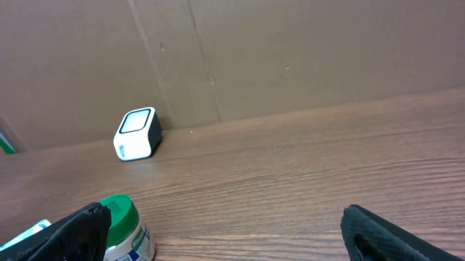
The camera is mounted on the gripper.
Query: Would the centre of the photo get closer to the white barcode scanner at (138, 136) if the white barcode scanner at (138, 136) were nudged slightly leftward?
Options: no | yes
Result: no
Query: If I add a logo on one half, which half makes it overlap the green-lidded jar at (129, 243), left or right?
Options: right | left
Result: left
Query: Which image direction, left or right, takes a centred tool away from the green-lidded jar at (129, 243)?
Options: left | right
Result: right
